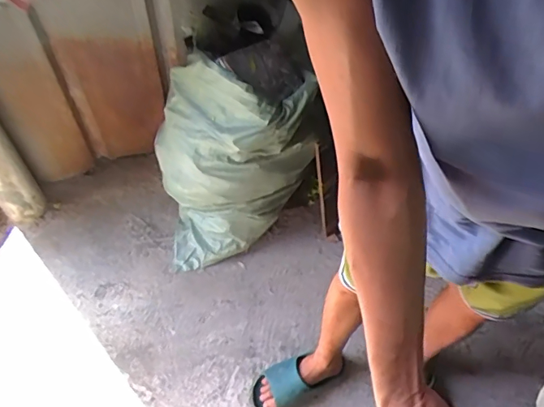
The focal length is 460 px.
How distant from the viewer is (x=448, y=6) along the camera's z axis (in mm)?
252

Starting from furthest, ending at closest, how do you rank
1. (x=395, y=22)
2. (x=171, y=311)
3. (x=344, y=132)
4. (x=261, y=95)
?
(x=171, y=311) → (x=261, y=95) → (x=344, y=132) → (x=395, y=22)

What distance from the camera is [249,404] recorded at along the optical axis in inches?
47.09

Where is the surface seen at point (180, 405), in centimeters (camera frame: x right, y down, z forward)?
(-23.4, 51.8, 117.9)

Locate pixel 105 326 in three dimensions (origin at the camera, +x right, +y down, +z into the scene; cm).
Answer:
(-45.8, 33.9, 127.1)

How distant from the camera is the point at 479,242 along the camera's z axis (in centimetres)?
54.4

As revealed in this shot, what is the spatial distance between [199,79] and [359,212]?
28.29 inches

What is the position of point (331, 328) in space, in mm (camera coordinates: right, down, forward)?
(136, 287, 1053)

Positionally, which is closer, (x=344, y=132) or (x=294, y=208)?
(x=344, y=132)

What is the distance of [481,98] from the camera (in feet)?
0.964

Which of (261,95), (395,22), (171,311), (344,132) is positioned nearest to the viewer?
(395,22)

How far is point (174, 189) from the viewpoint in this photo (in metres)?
1.273

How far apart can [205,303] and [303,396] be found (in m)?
0.376

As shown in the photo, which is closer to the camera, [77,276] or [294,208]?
[77,276]

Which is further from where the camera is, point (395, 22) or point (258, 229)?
point (258, 229)

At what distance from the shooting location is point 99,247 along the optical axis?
4.568ft

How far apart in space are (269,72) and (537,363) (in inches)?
44.18

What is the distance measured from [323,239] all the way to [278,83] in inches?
23.84

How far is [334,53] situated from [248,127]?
751 mm

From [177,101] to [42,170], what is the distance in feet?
1.828

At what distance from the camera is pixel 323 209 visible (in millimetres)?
1393

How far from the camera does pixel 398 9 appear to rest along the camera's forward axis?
25.9 centimetres

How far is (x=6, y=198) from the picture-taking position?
1286 mm
